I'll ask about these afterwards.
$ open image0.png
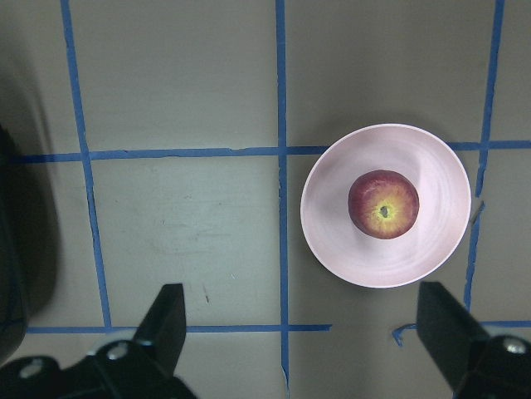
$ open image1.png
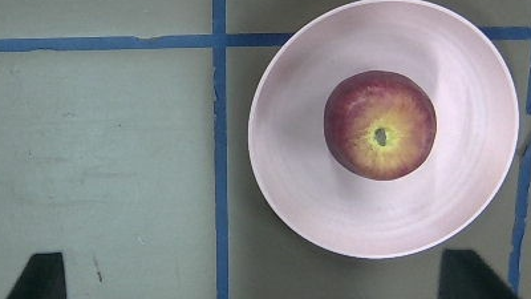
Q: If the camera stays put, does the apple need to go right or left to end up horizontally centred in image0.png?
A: Left
